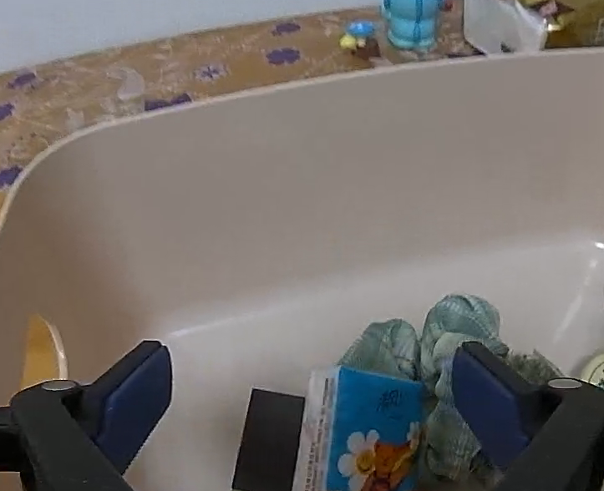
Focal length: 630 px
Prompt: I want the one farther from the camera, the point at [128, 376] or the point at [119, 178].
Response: The point at [119, 178].

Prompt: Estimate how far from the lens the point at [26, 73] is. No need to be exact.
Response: About 0.53 meters.

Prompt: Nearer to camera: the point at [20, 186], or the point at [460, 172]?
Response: The point at [20, 186].

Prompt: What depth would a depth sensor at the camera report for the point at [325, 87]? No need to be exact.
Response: About 0.24 meters.

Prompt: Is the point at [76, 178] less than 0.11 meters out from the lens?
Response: No.

